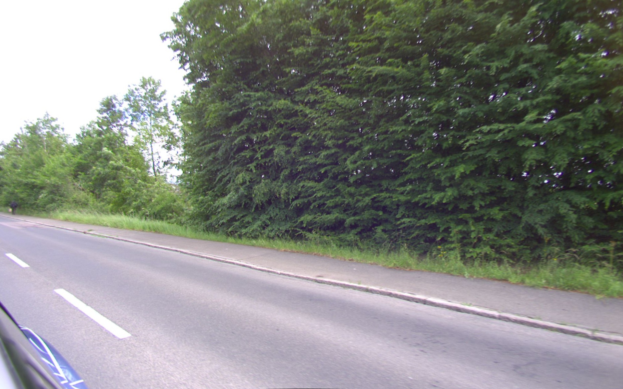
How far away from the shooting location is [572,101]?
7035 millimetres

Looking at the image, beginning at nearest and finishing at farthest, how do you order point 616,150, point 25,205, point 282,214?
point 616,150
point 282,214
point 25,205

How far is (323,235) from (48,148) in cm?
4261

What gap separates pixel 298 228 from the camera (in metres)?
11.9

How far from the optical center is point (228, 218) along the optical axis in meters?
12.7

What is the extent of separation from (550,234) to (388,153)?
14.3ft

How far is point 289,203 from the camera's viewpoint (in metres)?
12.6

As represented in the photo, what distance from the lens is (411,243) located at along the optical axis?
9229 millimetres

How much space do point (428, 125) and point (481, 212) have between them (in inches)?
101

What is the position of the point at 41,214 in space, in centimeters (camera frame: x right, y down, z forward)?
(-2807, 216, 3424)

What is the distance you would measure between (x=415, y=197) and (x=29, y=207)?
45044 millimetres

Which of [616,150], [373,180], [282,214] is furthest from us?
[282,214]

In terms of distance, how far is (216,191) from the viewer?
46.9 ft

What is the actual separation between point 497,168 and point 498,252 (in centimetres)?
195

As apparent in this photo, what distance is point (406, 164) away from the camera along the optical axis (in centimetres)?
1020

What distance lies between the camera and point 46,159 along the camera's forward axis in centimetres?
3370

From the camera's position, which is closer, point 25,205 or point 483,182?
point 483,182

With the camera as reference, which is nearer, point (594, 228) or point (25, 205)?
point (594, 228)

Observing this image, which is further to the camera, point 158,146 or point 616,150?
point 158,146

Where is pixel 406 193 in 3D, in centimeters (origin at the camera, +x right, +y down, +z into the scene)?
(298, 0, 963)

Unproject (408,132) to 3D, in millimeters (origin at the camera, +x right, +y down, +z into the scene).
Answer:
(2899, -1710, 9258)

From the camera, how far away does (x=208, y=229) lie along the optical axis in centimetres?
1495

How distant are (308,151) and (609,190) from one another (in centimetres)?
814
